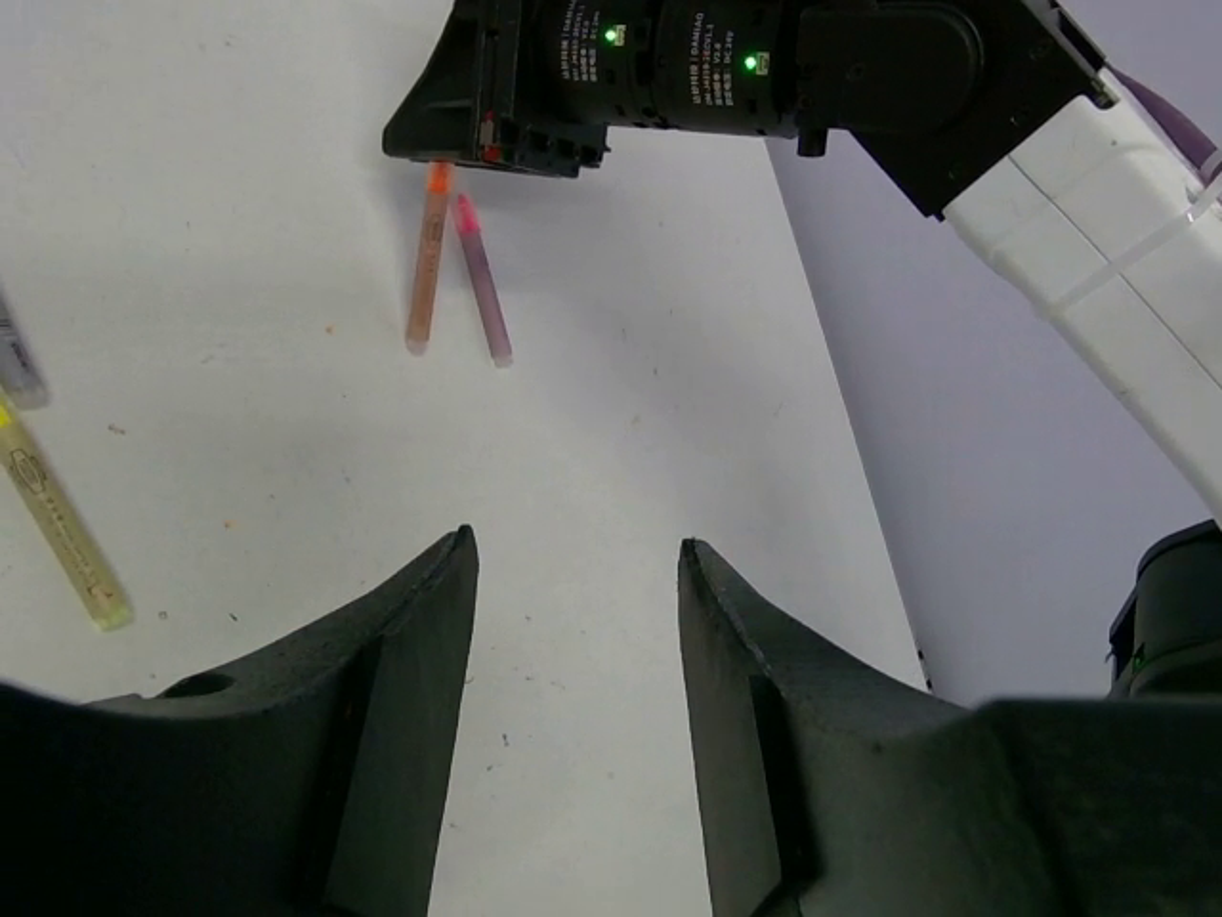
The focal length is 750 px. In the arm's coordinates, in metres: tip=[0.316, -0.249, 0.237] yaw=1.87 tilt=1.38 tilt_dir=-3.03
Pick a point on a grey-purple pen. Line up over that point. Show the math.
Grey-purple pen: pixel (464, 211)
Going straight down, the gripper lands at: (212, 668)
Offset right in the image ≈ 0.077 m
Offset up in the image ≈ 0.273 m
Image right, in the arm's axes = (cos(yaw), sin(yaw)) = (cos(1.87), sin(1.87)) = (-0.295, 0.956)
Image up, in the arm's axes = (-sin(yaw), cos(yaw)) = (-0.956, -0.295)
Move = offset right × image right + offset up × image up = 0.077 × (-0.295, 0.956) + 0.273 × (-0.956, -0.295) = (-0.284, -0.007) m
New position = tip + move = (0.316, -0.249) + (-0.284, -0.007) = (0.032, -0.256) m
Length of the move = √((-0.284)² + (-0.007)²) = 0.284 m
Already lined up (within 0.02 m)? 0.284 ≥ 0.02, so no
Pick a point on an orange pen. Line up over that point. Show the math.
Orange pen: pixel (422, 285)
Going straight down, the gripper lands at: (212, 668)
Offset right in the image ≈ 0.061 m
Offset up in the image ≈ 0.214 m
Image right, in the arm's axes = (cos(yaw), sin(yaw)) = (cos(1.87), sin(1.87)) = (-0.295, 0.956)
Image up, in the arm's axes = (-sin(yaw), cos(yaw)) = (-0.956, -0.295)
Move = offset right × image right + offset up × image up = 0.061 × (-0.295, 0.956) + 0.214 × (-0.956, -0.295) = (-0.223, -0.005) m
New position = tip + move = (0.316, -0.249) + (-0.223, -0.005) = (0.093, -0.254) m
Length of the move = √((-0.223)² + (-0.005)²) = 0.223 m
Already lined up (within 0.02 m)? 0.223 ≥ 0.02, so no
